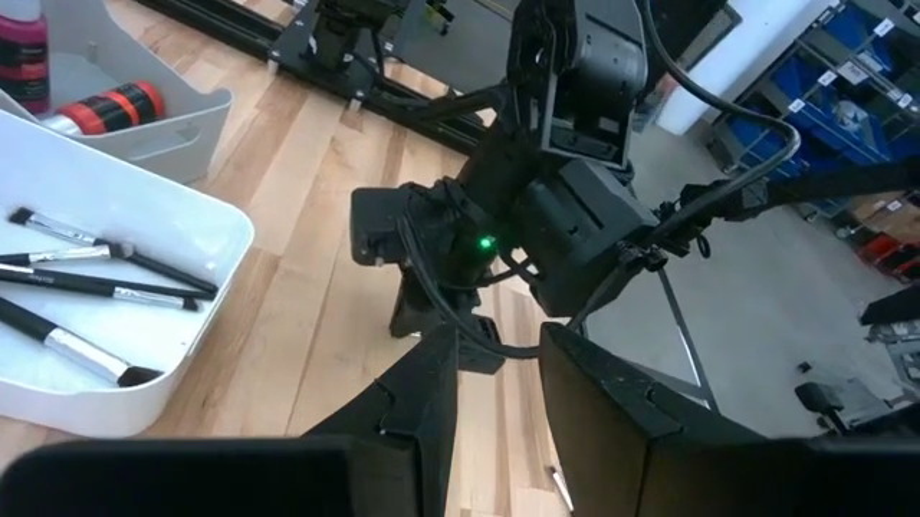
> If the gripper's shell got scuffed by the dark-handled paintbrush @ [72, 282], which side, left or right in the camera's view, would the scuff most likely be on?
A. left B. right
A. left
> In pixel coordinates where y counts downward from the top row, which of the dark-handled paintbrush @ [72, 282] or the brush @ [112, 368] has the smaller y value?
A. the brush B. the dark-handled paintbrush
B. the dark-handled paintbrush
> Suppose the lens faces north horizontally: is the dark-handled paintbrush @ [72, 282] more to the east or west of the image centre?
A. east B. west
B. west
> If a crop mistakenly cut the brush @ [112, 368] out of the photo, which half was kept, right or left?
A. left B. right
B. right
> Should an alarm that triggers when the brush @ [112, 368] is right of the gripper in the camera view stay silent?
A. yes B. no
A. yes
